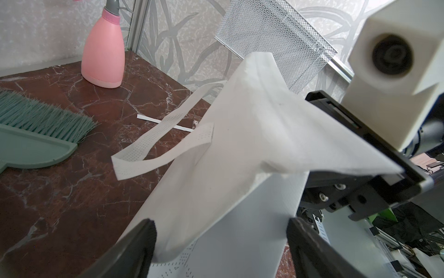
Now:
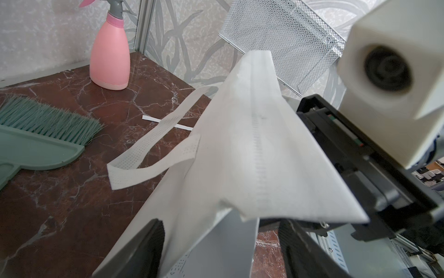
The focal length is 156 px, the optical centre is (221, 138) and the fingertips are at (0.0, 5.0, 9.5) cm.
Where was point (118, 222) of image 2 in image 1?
[115, 222]
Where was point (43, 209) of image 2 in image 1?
[32, 210]
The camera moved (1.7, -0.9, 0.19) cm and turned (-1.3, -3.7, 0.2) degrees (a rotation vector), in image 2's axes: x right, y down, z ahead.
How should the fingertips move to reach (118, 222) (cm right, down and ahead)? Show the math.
Same point in image 1: (115, 222)
Lens distortion: small
Without the rotation = (115, 222) rotated by (1.3, 3.7, -0.2) degrees = (130, 215)
Parallax in x = 130 − 118 = 12 px
Pixels from centre = 130 − 221 = -91 px
Depth = (focal length × move right − pixels from centre × move ahead) ÷ parallax = (156 × 1.7 − (-91) × 0.19) ÷ 12 = (265.2 − (-17.29)) ÷ 12 = 282.49 ÷ 12 = 23.5 cm
Right of the camera ≈ -15.6 cm
Down from the camera ≈ 11.9 cm
From the fingertips = (right, down, depth) − fingertips = (-15.6, 11.9, 23.5) − (0.0, 5.0, 9.5) = (-15.6, 6.9, 14.0) cm
Between the fingers? no
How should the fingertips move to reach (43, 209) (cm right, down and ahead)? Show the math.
Same point in image 1: (32, 210)
Lens distortion: small
Without the rotation = (32, 210) rotated by (1.3, 3.7, -0.2) degrees = (57, 201)
Parallax in x = 57 − 43 = 14 px
Pixels from centre = 57 − 221 = -164 px
Depth = (focal length × move right − pixels from centre × move ahead) ÷ parallax = (156 × 1.7 − (-164) × 0.19) ÷ 14 = (265.2 − (-31.16)) ÷ 14 = 296.36 ÷ 14 = 21.2 cm
Right of the camera ≈ -24.4 cm
Down from the camera ≈ 9.1 cm
From the fingertips = (right, down, depth) − fingertips = (-24.4, 9.1, 21.2) − (0.0, 5.0, 9.5) = (-24.4, 4.1, 11.7) cm
Between the fingers? no
